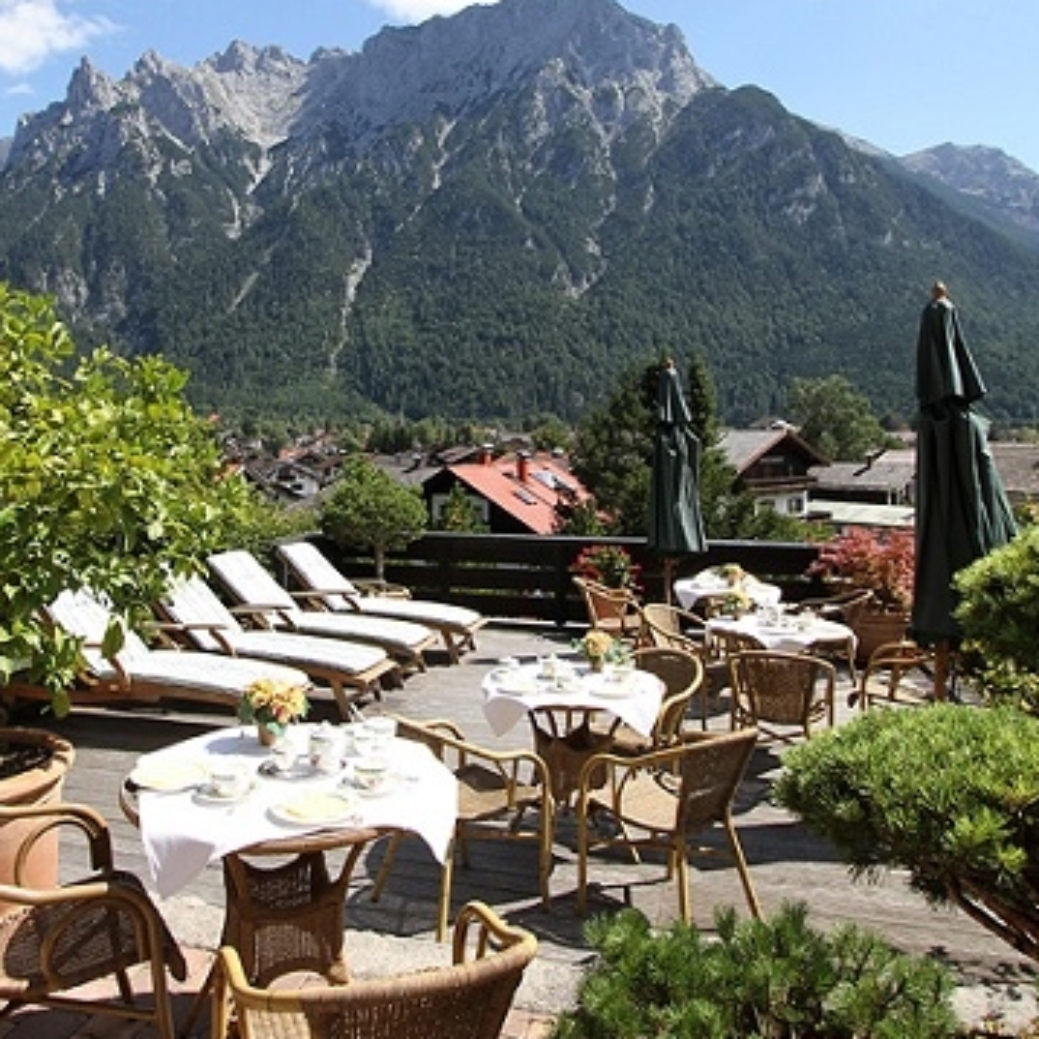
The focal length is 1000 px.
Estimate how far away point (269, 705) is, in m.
3.443
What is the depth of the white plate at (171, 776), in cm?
315.4
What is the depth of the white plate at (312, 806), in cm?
289.1
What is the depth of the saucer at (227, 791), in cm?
298.1
